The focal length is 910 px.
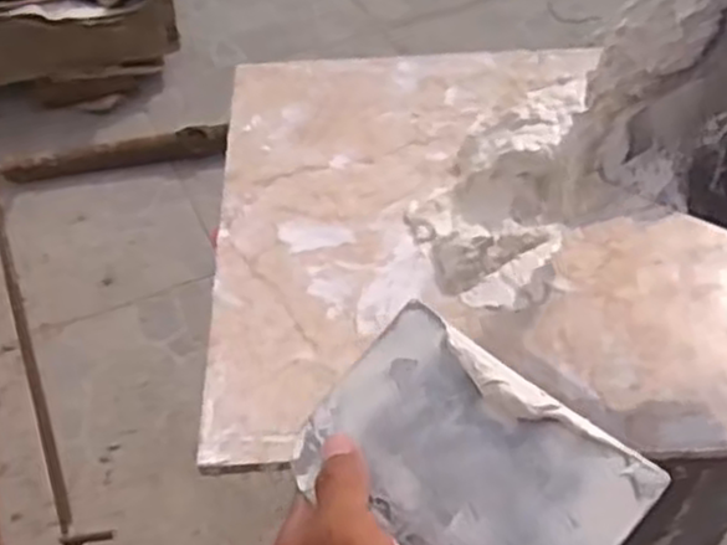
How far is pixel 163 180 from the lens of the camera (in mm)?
1134

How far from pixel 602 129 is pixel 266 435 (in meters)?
0.241

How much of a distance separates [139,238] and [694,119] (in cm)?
74.8

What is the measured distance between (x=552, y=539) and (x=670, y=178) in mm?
230

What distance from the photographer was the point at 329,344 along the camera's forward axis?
519 millimetres

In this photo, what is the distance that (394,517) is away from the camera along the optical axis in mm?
363

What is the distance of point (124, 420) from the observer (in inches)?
35.33

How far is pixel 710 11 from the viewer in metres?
0.432

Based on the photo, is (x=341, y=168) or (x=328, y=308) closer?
(x=328, y=308)

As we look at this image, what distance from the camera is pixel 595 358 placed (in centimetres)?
51.1

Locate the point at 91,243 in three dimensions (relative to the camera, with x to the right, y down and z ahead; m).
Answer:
(-0.329, -0.035, 1.080)

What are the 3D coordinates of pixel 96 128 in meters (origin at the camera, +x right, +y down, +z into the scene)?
(-0.368, -0.198, 1.228)

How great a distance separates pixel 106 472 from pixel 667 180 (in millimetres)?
601

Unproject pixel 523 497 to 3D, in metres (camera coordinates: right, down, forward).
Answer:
(0.058, 0.082, 0.342)

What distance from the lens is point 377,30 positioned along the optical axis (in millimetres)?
1343

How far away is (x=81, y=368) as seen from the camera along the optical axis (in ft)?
3.139

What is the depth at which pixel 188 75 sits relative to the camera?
1.310 m

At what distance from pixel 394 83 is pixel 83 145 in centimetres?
64.9

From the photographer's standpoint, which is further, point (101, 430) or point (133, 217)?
point (133, 217)

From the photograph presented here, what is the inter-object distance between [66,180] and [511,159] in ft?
2.447

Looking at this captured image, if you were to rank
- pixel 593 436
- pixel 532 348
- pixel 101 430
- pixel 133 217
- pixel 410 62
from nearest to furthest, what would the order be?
1. pixel 593 436
2. pixel 532 348
3. pixel 410 62
4. pixel 101 430
5. pixel 133 217

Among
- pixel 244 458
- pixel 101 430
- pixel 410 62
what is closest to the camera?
pixel 244 458

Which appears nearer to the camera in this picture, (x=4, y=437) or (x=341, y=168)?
(x=341, y=168)
